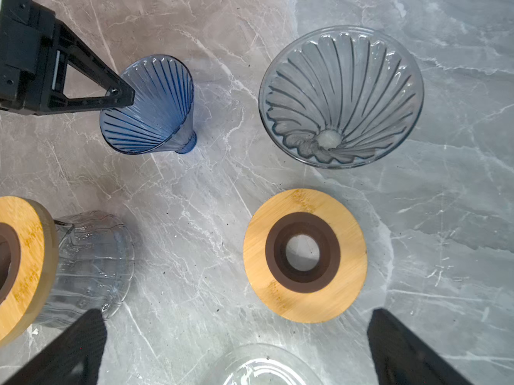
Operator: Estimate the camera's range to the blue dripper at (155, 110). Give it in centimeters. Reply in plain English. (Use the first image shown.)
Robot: Depth: 26.9cm.
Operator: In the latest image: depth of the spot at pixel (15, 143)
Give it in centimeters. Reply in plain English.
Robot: Somewhere near 35.1cm.
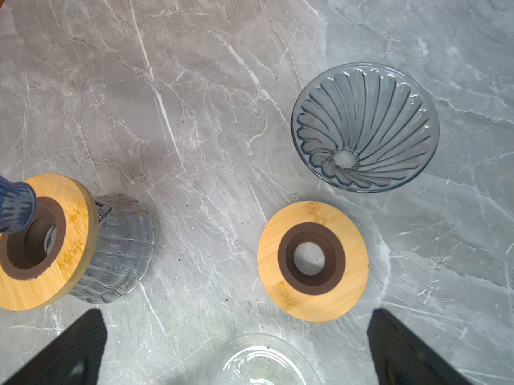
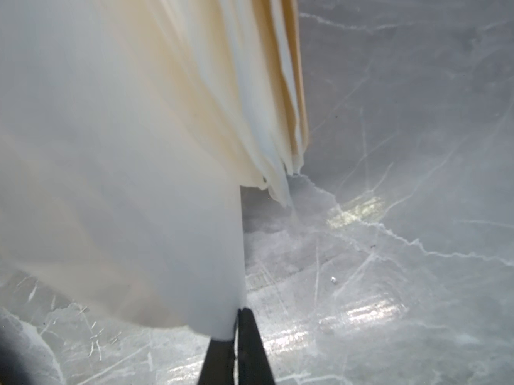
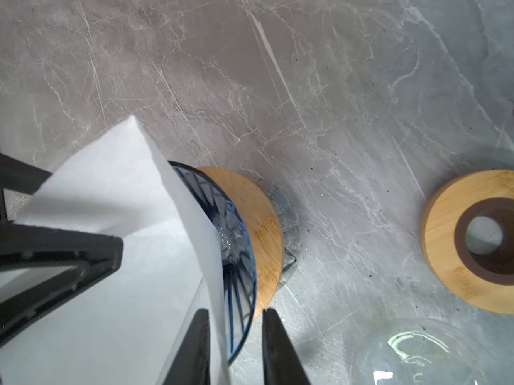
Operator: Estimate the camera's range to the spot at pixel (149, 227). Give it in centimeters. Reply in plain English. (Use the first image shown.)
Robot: 28.0cm, roughly.
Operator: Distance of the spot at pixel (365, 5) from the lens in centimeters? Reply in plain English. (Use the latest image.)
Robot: 24.8cm.
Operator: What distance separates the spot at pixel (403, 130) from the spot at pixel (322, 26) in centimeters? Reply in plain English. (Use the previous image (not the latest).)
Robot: ~6.0cm
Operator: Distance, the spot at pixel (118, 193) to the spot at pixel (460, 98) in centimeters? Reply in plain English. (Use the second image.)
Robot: I get 41.1cm.
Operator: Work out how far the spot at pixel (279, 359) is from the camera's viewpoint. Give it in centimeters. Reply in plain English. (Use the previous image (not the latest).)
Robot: Estimated at 15.3cm.
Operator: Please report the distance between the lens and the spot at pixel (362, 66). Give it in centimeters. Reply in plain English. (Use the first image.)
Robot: Estimated at 20.4cm.
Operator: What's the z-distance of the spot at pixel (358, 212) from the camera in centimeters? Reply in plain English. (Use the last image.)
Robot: Looks like 25.3cm.
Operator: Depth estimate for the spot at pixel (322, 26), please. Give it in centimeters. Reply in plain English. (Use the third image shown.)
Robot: Its depth is about 12.0cm.
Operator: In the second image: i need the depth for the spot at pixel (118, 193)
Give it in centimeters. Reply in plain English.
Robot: About 31.8cm from the camera.
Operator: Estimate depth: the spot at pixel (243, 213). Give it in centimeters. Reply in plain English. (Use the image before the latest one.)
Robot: 13.9cm or so.
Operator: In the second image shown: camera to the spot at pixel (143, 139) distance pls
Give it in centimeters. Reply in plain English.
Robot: Roughly 33.3cm.
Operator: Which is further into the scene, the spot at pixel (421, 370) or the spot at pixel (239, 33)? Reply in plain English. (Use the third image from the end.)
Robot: the spot at pixel (239, 33)
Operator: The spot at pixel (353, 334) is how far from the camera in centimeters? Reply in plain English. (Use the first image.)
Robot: It's about 22.3cm away.
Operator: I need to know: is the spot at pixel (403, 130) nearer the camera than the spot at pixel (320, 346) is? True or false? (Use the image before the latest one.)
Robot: True
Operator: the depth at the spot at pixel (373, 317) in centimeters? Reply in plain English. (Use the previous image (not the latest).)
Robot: It's roughly 14.4cm from the lens.
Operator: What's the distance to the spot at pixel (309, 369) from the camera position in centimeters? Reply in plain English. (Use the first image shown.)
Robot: 22.3cm from the camera.
